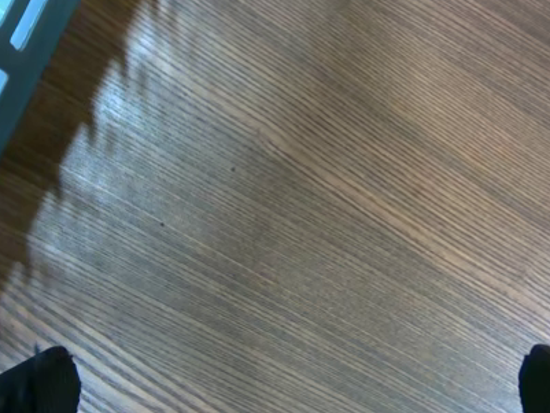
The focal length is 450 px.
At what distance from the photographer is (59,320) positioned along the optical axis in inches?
8.75

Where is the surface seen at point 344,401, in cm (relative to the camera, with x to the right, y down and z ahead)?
(3.7, 10.2, 22.8)

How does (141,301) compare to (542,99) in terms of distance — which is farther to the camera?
(542,99)

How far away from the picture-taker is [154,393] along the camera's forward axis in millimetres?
223

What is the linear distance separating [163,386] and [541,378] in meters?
0.185

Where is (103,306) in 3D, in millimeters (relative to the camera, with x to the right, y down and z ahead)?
(-84, 50, 224)

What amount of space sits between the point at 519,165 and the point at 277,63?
14.6 centimetres

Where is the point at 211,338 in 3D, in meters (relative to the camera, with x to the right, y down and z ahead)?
(-0.032, 0.067, 0.226)

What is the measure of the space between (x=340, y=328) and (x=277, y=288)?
3.9cm

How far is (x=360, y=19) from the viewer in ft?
0.795

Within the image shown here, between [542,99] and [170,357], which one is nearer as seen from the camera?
[170,357]

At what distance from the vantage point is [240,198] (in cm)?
23.2

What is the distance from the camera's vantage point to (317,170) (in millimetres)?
235

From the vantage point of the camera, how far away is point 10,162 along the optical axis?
0.225 m

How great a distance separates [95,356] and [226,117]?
5.36 inches

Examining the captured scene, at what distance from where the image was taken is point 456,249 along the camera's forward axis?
0.237 metres

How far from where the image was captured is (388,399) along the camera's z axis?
0.753ft

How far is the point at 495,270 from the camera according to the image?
238mm

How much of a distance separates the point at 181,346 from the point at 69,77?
0.481 ft

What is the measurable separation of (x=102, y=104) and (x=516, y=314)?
0.811 ft
